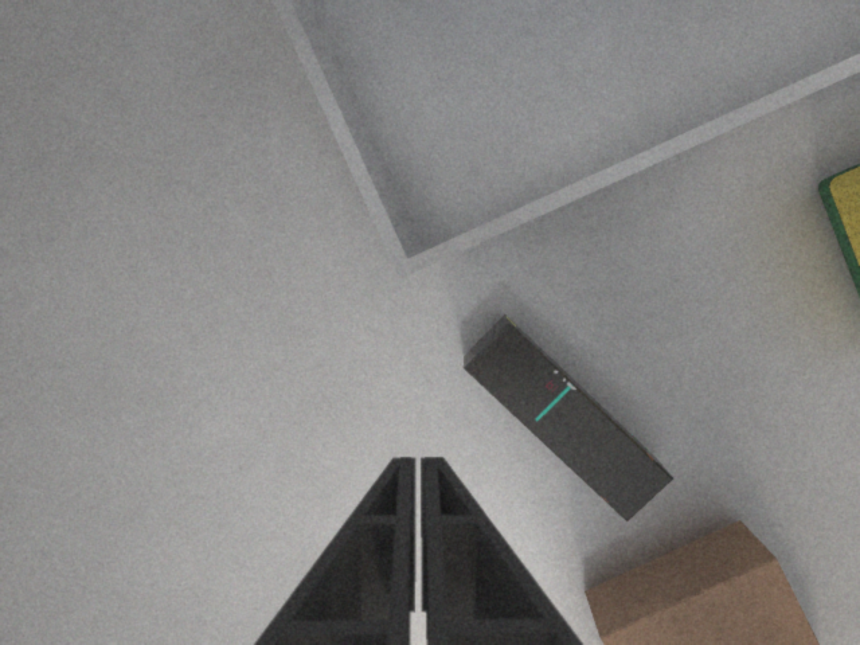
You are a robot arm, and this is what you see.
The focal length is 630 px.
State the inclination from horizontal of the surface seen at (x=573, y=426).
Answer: 0°.
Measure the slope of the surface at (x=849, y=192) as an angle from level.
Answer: 90°.
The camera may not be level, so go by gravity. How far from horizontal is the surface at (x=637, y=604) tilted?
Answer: 90°.
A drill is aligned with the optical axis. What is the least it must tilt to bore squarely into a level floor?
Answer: 9°.
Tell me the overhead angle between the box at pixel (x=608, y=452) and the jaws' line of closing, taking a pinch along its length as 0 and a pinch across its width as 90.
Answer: 43°.
